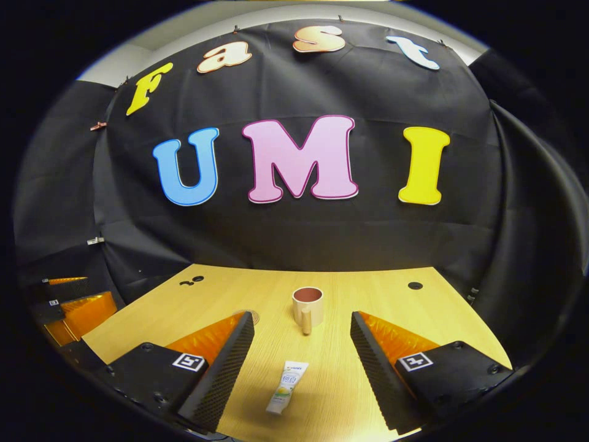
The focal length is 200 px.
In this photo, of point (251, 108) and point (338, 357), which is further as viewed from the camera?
point (251, 108)

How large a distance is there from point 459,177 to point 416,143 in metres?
0.22

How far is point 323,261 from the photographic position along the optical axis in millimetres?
721

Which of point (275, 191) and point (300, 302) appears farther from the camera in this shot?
point (275, 191)

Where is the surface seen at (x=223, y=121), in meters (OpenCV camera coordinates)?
(-0.245, -0.382, 0.559)

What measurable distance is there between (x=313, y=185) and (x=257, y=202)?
0.634 ft

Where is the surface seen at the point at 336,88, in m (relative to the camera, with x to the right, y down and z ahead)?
(0.126, -0.474, 0.478)

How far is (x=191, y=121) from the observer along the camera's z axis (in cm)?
56.5

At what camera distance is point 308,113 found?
523 mm

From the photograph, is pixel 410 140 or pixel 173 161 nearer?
pixel 410 140

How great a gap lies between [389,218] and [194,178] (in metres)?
0.70

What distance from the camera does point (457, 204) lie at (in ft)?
1.74

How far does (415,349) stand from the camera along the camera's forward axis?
0.07 m

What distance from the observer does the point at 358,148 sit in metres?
0.54

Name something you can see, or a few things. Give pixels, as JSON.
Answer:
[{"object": "toothpaste", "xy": [287, 387]}]

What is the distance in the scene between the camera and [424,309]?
0.42m

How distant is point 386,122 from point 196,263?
3.395ft

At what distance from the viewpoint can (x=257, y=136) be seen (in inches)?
22.22
